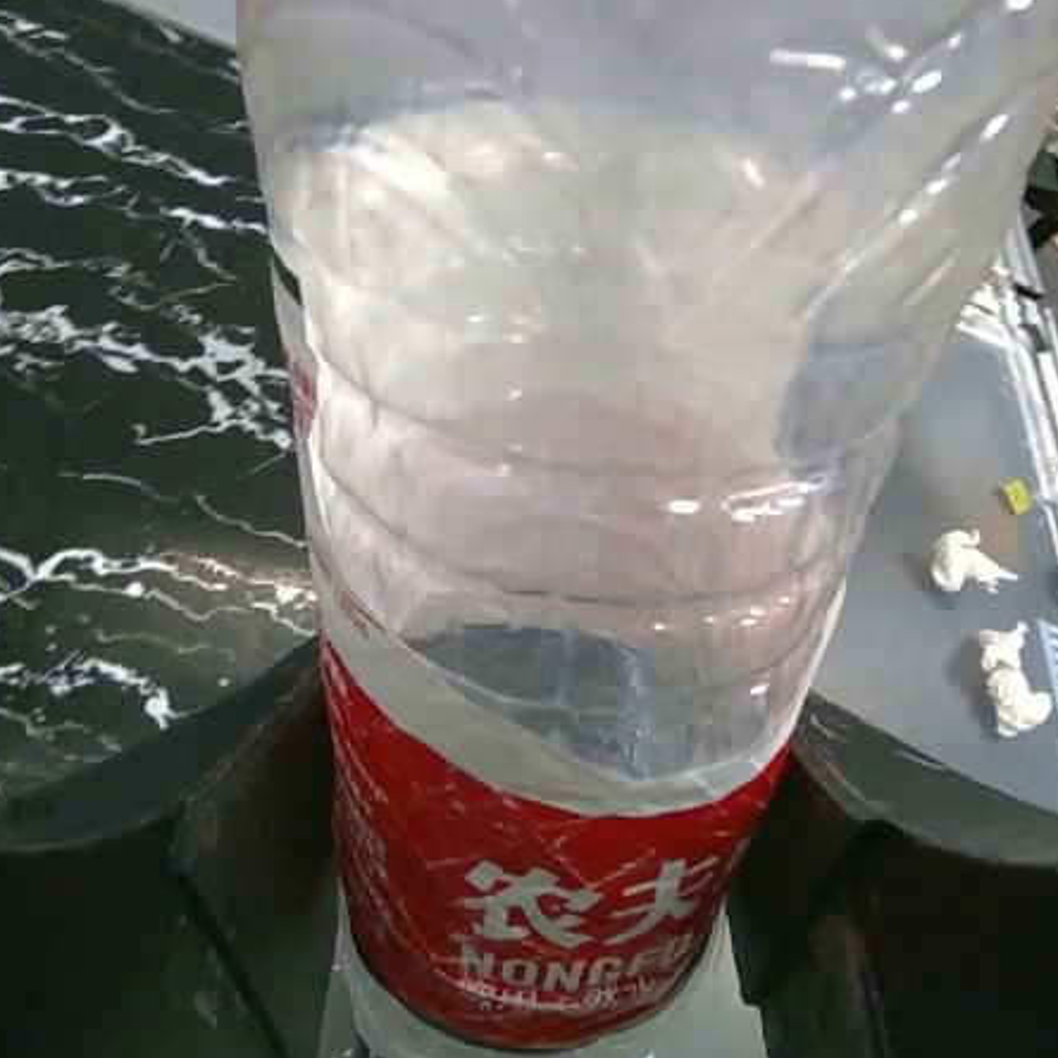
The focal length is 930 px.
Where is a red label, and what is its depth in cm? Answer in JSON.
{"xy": [532, 925], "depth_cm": 9.0}
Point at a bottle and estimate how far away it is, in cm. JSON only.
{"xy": [639, 222], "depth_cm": 6.5}
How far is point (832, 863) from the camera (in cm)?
8.1
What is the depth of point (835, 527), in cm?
7.9
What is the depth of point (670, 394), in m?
0.069
